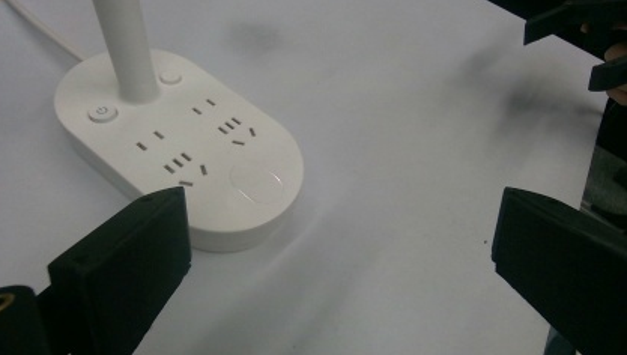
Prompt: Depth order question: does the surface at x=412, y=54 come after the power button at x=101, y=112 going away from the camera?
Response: Yes

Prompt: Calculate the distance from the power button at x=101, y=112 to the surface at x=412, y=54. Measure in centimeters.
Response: 32 centimeters

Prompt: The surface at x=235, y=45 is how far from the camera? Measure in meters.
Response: 0.32 meters

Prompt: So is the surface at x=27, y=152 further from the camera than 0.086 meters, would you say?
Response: Yes

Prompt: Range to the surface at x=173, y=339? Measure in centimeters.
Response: 17 centimeters

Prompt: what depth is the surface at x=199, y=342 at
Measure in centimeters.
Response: 17 centimeters

